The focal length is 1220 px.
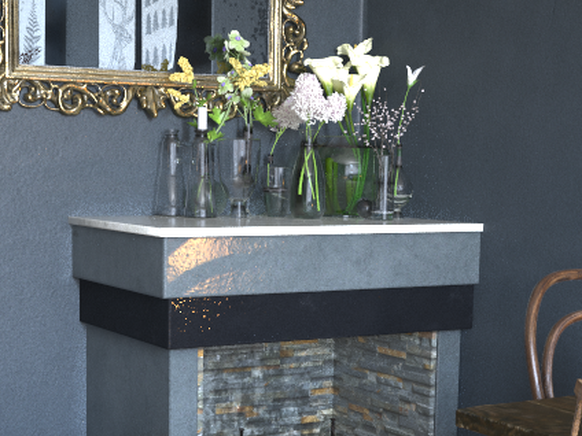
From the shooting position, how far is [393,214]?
3.52 m

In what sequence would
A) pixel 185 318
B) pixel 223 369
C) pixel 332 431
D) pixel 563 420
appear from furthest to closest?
pixel 223 369, pixel 332 431, pixel 185 318, pixel 563 420

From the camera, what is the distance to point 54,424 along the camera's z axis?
11.3ft

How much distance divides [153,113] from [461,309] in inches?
41.0

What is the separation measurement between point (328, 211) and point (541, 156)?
69 cm

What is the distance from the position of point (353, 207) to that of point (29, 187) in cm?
94

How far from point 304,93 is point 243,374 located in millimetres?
916

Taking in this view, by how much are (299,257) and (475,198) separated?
2.02 feet

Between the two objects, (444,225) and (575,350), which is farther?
(444,225)

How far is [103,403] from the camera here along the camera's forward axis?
133 inches

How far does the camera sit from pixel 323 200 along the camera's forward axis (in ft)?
11.5

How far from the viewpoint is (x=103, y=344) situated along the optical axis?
3.38 m

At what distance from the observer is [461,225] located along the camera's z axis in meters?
3.40

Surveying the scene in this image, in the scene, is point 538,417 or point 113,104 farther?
point 113,104

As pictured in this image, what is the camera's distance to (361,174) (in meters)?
3.57

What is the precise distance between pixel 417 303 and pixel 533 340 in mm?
952

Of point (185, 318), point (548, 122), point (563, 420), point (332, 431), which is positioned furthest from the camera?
point (332, 431)

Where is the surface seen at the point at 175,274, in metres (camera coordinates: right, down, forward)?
(-0.28, 0.14, 2.95)

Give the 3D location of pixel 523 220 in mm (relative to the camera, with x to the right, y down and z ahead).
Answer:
(624, 8, 3300)

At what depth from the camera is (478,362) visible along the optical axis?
346 centimetres

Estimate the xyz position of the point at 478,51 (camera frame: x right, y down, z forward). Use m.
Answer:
(0.52, -0.46, 3.46)

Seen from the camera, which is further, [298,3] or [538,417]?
[298,3]

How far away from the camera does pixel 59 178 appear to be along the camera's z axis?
11.2 ft
